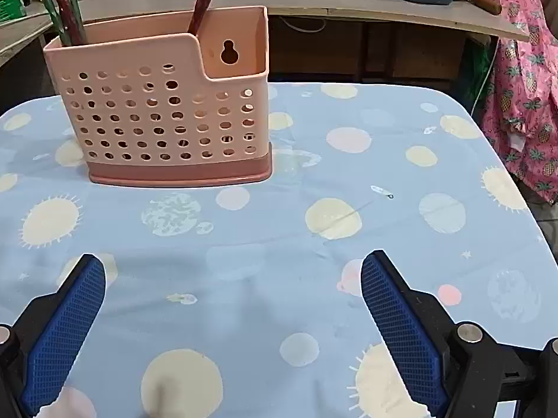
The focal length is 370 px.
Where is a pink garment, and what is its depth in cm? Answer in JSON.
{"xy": [529, 121], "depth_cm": 70.5}
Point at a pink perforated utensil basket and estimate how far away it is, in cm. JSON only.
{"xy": [164, 105], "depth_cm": 29.4}
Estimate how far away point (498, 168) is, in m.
0.325
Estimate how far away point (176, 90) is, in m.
0.284
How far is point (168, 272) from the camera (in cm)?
26.8
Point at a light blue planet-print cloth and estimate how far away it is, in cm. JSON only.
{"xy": [236, 329], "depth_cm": 23.0}
